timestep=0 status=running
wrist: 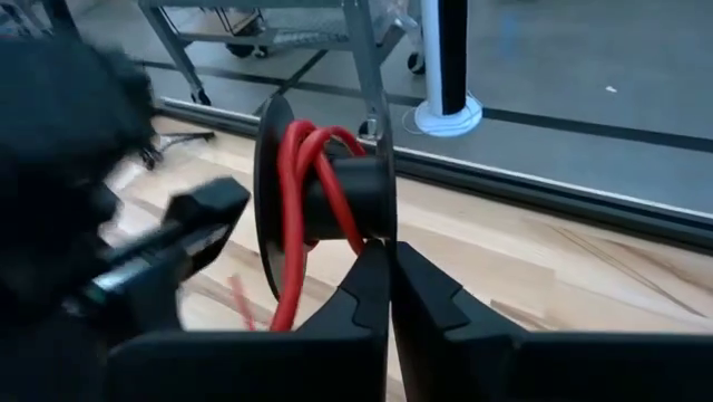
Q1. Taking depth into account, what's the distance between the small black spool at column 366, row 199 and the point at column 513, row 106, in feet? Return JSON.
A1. {"answer_ft": 5.7}

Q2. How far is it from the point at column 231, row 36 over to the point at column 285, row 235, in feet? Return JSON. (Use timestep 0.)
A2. {"answer_ft": 5.8}

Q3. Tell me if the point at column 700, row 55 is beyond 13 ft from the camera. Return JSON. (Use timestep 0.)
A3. {"answer": false}

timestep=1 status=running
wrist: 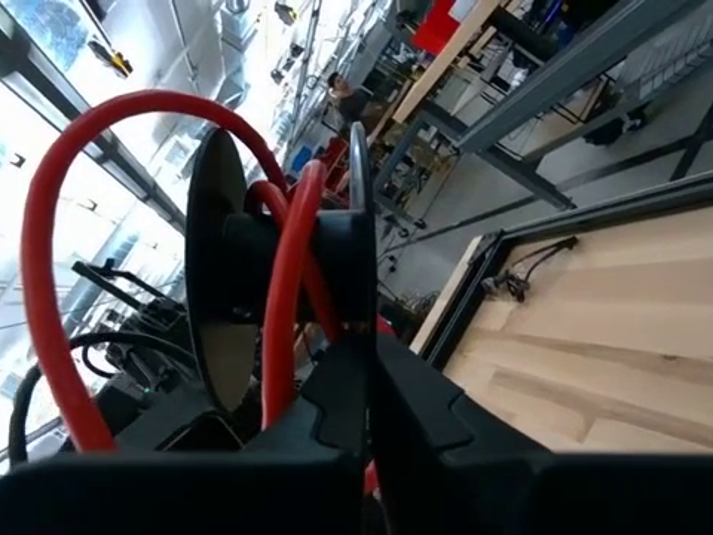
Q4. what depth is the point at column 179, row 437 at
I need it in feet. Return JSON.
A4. {"answer_ft": 0.6}

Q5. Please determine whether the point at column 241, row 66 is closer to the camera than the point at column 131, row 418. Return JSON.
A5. {"answer": false}

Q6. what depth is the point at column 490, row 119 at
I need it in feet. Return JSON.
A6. {"answer_ft": 6.0}

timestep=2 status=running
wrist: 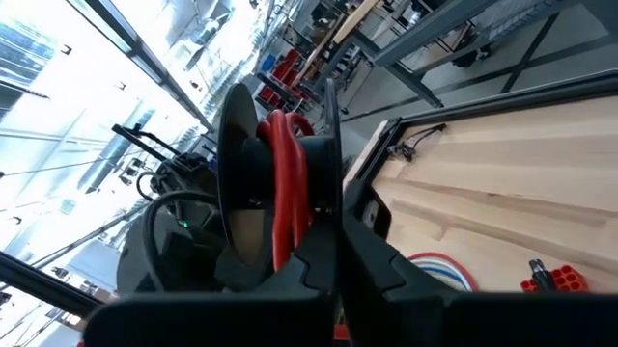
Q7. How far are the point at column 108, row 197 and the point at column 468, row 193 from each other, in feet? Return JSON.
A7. {"answer_ft": 16.4}

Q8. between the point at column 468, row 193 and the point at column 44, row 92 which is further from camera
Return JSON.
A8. {"answer": "point at column 44, row 92"}

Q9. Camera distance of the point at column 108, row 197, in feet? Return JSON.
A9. {"answer_ft": 14.4}

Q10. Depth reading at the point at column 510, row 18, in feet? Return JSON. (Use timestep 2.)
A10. {"answer_ft": 4.3}

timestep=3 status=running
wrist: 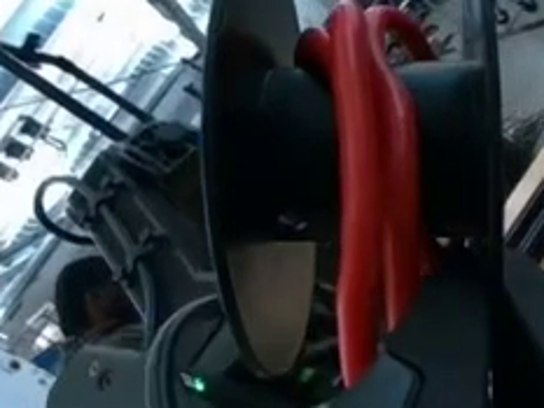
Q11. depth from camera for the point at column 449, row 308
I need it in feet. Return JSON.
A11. {"answer_ft": 0.3}

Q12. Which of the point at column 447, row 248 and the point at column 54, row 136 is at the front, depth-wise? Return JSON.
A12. {"answer": "point at column 447, row 248"}

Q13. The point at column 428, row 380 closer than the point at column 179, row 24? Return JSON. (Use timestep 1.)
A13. {"answer": true}

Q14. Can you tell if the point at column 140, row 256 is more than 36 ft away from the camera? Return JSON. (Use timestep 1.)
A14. {"answer": false}

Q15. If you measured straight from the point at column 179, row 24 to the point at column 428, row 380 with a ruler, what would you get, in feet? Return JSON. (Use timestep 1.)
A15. {"answer_ft": 15.0}

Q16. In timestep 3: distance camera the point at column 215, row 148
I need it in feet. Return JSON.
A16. {"answer_ft": 0.4}

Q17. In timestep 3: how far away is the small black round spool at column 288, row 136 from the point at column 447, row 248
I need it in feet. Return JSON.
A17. {"answer_ft": 0.1}

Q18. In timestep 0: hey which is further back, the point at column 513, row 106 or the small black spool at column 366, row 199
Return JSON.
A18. {"answer": "point at column 513, row 106"}

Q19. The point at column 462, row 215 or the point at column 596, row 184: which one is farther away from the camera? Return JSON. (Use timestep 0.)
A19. {"answer": "point at column 596, row 184"}

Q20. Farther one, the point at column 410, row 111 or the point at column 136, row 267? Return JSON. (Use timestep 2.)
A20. {"answer": "point at column 410, row 111"}

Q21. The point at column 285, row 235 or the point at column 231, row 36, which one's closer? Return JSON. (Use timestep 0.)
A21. {"answer": "point at column 285, row 235"}

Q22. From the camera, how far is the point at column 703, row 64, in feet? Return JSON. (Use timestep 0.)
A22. {"answer_ft": 5.1}

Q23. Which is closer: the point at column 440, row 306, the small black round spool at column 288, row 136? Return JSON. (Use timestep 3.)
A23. {"answer": "point at column 440, row 306"}

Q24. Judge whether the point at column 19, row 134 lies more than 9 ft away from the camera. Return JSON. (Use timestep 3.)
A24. {"answer": true}

